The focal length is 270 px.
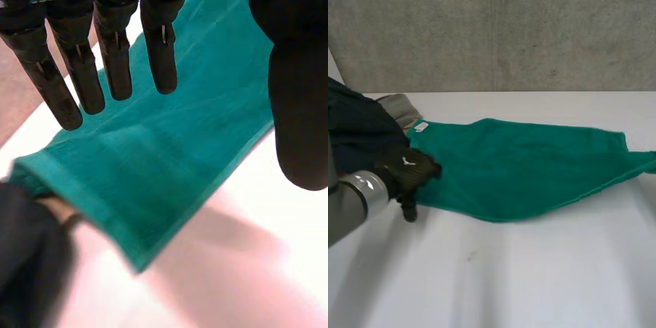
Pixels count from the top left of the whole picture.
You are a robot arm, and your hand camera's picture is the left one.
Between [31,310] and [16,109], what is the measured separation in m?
0.523

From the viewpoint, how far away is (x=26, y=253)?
0.212 m

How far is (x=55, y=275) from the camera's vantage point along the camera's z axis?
233mm

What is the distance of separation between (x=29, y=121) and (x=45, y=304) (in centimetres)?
49.0

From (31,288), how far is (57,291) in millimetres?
27

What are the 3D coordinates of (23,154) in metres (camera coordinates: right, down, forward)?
(-0.270, -0.018, 0.511)

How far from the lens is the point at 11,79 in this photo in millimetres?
588

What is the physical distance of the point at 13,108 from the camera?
0.604 meters

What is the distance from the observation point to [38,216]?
23.6cm

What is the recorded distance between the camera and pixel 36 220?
0.762 feet

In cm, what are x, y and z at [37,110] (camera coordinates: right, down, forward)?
(-29.5, -12.5, 62.2)

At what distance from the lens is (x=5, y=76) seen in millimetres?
577

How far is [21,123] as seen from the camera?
622 mm
